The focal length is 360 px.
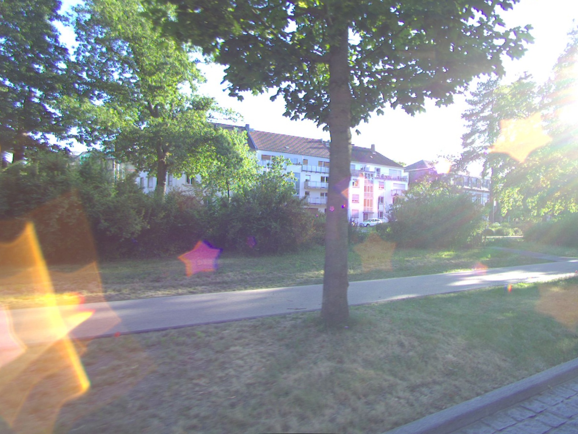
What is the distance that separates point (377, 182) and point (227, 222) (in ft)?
204

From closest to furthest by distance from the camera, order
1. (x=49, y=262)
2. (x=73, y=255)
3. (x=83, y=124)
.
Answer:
1. (x=49, y=262)
2. (x=73, y=255)
3. (x=83, y=124)

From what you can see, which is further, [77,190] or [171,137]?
[171,137]

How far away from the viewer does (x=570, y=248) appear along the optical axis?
52.7 feet

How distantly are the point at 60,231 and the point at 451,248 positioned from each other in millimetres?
12581

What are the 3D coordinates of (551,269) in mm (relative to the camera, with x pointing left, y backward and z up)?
(-7116, -9417, -1377)

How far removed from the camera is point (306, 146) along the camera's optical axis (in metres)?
64.9

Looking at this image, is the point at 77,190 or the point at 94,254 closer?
the point at 77,190

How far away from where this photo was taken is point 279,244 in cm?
1103

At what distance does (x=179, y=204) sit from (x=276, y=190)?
289cm

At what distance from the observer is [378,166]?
7125 cm

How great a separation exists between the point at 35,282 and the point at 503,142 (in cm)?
3352

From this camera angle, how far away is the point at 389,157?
7481cm

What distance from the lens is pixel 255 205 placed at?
1002 cm

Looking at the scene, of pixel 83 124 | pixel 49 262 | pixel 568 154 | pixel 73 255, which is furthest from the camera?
pixel 83 124

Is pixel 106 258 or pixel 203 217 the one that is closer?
pixel 106 258

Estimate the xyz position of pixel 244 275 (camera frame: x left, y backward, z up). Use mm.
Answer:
(954, -7739, -1213)

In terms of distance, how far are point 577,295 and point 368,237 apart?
29.6 feet

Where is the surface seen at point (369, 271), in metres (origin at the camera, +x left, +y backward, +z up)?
(-2.01, -8.81, -1.30)

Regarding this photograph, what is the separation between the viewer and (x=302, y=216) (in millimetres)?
11305

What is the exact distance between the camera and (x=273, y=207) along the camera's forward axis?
1099 centimetres

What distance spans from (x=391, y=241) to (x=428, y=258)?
287 cm

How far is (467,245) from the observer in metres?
14.7
